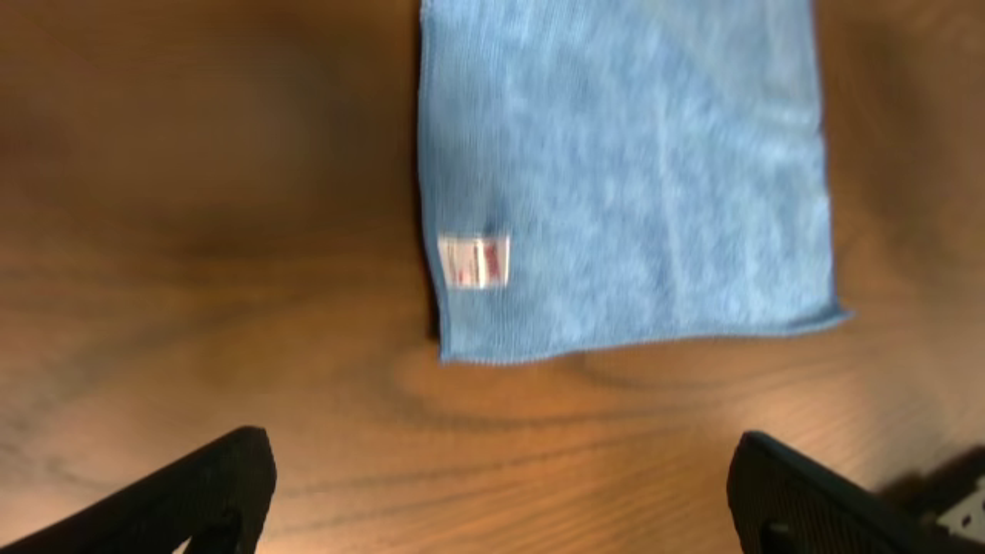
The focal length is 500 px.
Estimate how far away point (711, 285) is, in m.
0.288
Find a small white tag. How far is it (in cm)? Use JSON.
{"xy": [473, 256], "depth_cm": 21.8}
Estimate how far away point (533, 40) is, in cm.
24.1
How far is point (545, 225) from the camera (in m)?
0.238
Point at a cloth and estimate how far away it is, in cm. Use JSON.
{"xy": [621, 140], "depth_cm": 26.5}
